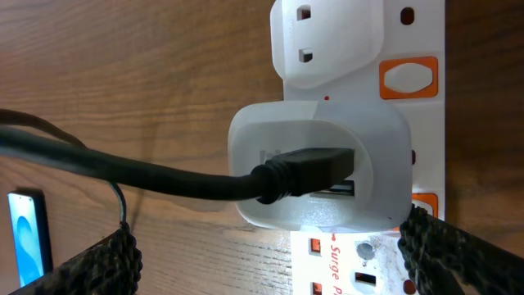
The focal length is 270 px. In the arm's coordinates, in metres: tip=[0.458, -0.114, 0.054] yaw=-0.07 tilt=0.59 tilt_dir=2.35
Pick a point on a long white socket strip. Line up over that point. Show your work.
Long white socket strip: pixel (328, 267)
Where the gripper would land: (269, 235)
Gap right in the image: about 0.017 m
Gap up in the image: about -0.022 m
Image right, in the arm's axes = (cos(yaw), sin(yaw)) = (cos(-0.07), sin(-0.07)) = (0.998, -0.070)
Image up, in the arm's axes = (-sin(yaw), cos(yaw)) = (0.070, 0.998)
Move = gap right * image right + gap up * image up = 0.017 * (0.998, -0.070) + (-0.022) * (0.070, 0.998) = (0.015, -0.023) m
New position = tip + move = (0.458, -0.114) + (0.015, -0.023) = (0.473, -0.137) m
Distance to move = sqrt(0.015^2 + (-0.023)^2) = 0.027 m
Lined up already (within 0.02 m)? 0.027 >= 0.02, so no
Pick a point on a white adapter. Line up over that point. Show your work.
White adapter: pixel (279, 127)
Where the gripper would land: (269, 235)
Gap right in the image: about 0.006 m
Gap up in the image: about 0.042 m
Image right, in the arm's axes = (cos(yaw), sin(yaw)) = (cos(-0.07), sin(-0.07)) = (0.998, -0.070)
Image up, in the arm's axes = (-sin(yaw), cos(yaw)) = (0.070, 0.998)
Move = gap right * image right + gap up * image up = 0.006 * (0.998, -0.070) + 0.042 * (0.070, 0.998) = (0.009, 0.041) m
New position = tip + move = (0.458, -0.114) + (0.009, 0.041) = (0.467, -0.073) m
Distance to move = sqrt(0.009^2 + 0.041^2) = 0.042 m
Lined up already (within 0.02 m)? 0.042 >= 0.02, so no
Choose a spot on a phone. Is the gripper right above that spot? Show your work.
Phone: pixel (26, 197)
Where the gripper would land: (269, 235)
Gap right in the image: about -0.333 m
Gap up in the image: about -0.036 m (measured in the arm's xy plane; from this camera angle, the point appears above the landing spot)
Image right, in the arm's axes = (cos(yaw), sin(yaw)) = (cos(-0.07), sin(-0.07)) = (0.998, -0.070)
Image up, in the arm's axes = (-sin(yaw), cos(yaw)) = (0.070, 0.998)
Move = gap right * image right + gap up * image up = -0.333 * (0.998, -0.070) + (-0.036) * (0.070, 0.998) = (-0.335, -0.013) m
New position = tip + move = (0.458, -0.114) + (-0.335, -0.013) = (0.123, -0.127) m
Distance to move = sqrt((-0.335)^2 + (-0.013)^2) = 0.335 m
Lined up (within 0.02 m)? 0.335 >= 0.02, so no
